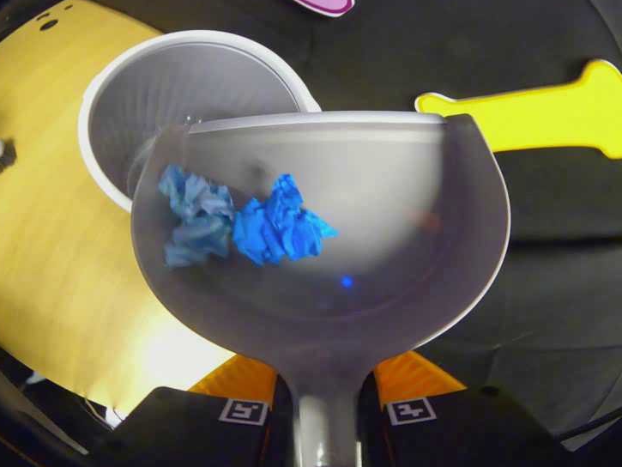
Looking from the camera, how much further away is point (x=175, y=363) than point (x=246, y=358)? 26.8 centimetres.
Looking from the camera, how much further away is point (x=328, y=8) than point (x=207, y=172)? 2.7 centimetres.
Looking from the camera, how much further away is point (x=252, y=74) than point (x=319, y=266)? 9.8 centimetres.
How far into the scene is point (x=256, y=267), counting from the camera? 15.7 centimetres.
